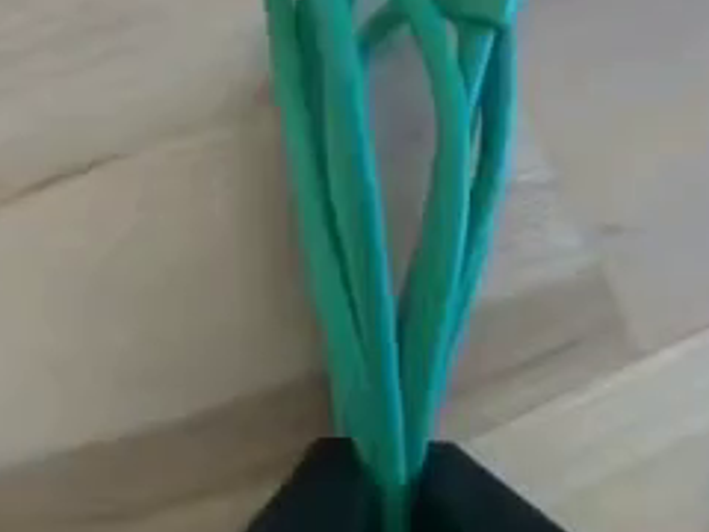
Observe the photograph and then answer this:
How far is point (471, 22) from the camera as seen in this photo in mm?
109

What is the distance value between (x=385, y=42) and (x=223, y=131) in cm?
2.5

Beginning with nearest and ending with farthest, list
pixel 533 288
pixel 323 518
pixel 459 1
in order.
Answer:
pixel 323 518
pixel 459 1
pixel 533 288

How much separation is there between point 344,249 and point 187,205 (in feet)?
0.090

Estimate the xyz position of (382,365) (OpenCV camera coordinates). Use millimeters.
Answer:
(3, 10, 100)

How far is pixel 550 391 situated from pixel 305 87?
0.171 feet

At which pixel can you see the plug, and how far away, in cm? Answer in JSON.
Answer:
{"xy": [388, 480], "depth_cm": 9.7}

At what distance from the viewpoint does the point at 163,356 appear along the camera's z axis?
0.392 ft

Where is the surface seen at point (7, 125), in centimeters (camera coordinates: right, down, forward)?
(-4.4, -1.8, 11.9)

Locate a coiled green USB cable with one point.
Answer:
(376, 220)

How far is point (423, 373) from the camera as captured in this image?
0.103 metres

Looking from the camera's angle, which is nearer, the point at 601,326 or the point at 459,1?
the point at 459,1

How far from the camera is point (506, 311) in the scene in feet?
0.424

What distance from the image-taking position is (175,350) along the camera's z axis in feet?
0.393

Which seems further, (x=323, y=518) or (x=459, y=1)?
(x=459, y=1)

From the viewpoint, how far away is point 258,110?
0.416 ft

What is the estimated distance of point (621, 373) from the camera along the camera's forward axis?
131mm

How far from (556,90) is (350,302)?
51mm

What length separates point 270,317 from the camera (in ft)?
0.405
